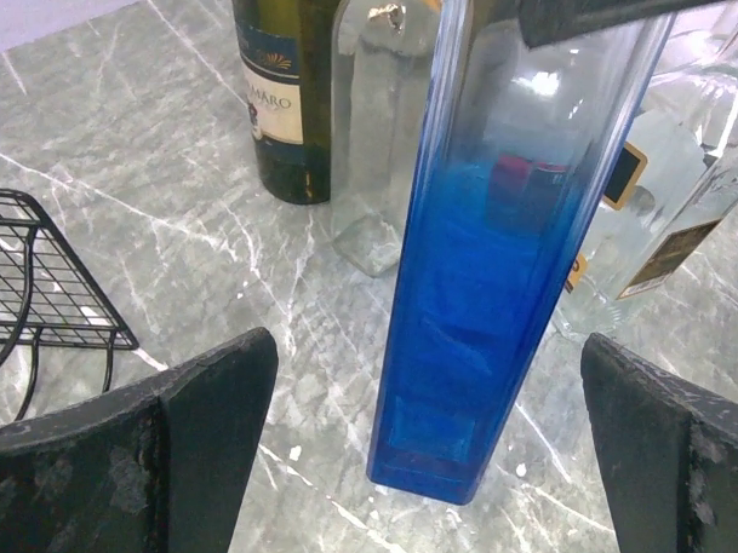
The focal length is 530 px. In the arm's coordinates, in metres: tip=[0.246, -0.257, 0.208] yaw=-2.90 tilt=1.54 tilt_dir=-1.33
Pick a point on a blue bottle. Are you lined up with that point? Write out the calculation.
Blue bottle: pixel (530, 111)
Spot straight below the gripper: (381, 515)
Offset right in the image ≈ 0.020 m
Offset up in the image ≈ 0.050 m
Image right, in the arm's axes = (cos(yaw), sin(yaw)) = (cos(-2.90), sin(-2.90)) = (-0.971, -0.239)
Image up, in the arm's axes = (-sin(yaw), cos(yaw)) = (0.239, -0.971)
Move = offset right × image right + offset up × image up = 0.020 × (-0.971, -0.239) + 0.050 × (0.239, -0.971) = (-0.007, -0.053) m
Goal = tip + move = (0.246, -0.257) + (-0.007, -0.053) = (0.239, -0.310) m
Distance to move = √((-0.007)² + (-0.053)²) = 0.053 m
Lined up (within 0.02 m)? 0.053 ≥ 0.02, so no
